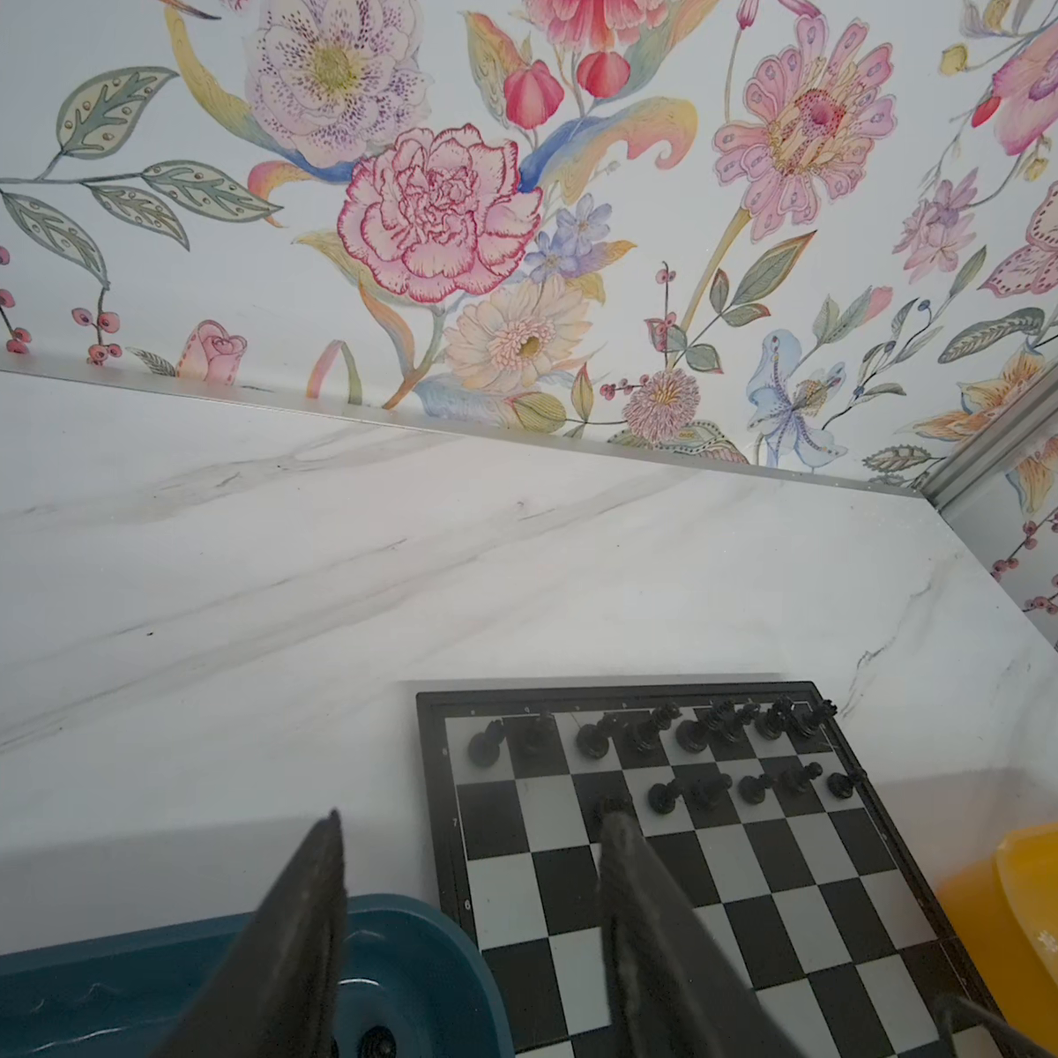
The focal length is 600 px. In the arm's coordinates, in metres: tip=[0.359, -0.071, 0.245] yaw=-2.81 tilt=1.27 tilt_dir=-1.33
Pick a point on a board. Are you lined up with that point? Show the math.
Board: at (802, 883)
Where the gripper would land if lowered straight down: (302, 1051)
Error right in the image ≈ 0.274 m
Error up in the image ≈ 0.074 m
Image right, in the arm's axes = (cos(yaw), sin(yaw)) = (cos(-2.81), sin(-2.81)) = (-0.946, -0.326)
Image up, in the arm's axes = (-sin(yaw), cos(yaw)) = (0.326, -0.946)
Move = error right * image right + error up * image up = 0.274 * (-0.946, -0.326) + 0.074 * (0.326, -0.946) = (-0.235, -0.159) m
Goal = tip + move = (0.359, -0.071) + (-0.235, -0.159) = (0.124, -0.230) m
Distance to move = sqrt((-0.235)^2 + (-0.159)^2) = 0.284 m
Lined up (within 0.02 m)? 0.284 >= 0.02, so no
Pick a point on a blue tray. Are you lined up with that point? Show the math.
Blue tray: at (91, 997)
Where the gripper would land if lowered straight down: (302, 1051)
Error right in the image ≈ -0.082 m
Error up in the image ≈ 0.009 m
Image right, in the arm's axes = (cos(yaw), sin(yaw)) = (cos(-2.81), sin(-2.81)) = (-0.946, -0.326)
Image up, in the arm's axes = (-sin(yaw), cos(yaw)) = (0.326, -0.946)
Move = error right * image right + error up * image up = -0.082 * (-0.946, -0.326) + 0.009 * (0.326, -0.946) = (0.081, 0.018) m
Goal = tip + move = (0.359, -0.071) + (0.081, 0.018) = (0.440, -0.053) m
Distance to move = sqrt(0.081^2 + 0.018^2) = 0.083 m
Lined up (within 0.02 m)? 0.083 >= 0.02, so no
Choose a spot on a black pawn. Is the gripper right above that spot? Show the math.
Black pawn: at (485, 743)
Where the gripper would land if lowered straight down: (302, 1051)
Error right in the image ≈ 0.074 m
Error up in the image ≈ 0.124 m
Image right, in the arm's axes = (cos(yaw), sin(yaw)) = (cos(-2.81), sin(-2.81)) = (-0.946, -0.326)
Image up, in the arm's axes = (-sin(yaw), cos(yaw)) = (0.326, -0.946)
Move = error right * image right + error up * image up = 0.074 * (-0.946, -0.326) + 0.124 * (0.326, -0.946) = (-0.030, -0.141) m
Goal = tip + move = (0.359, -0.071) + (-0.030, -0.141) = (0.329, -0.212) m
Distance to move = sqrt((-0.030)^2 + (-0.141)^2) = 0.144 m
Lined up (within 0.02 m)? 0.144 >= 0.02, so no
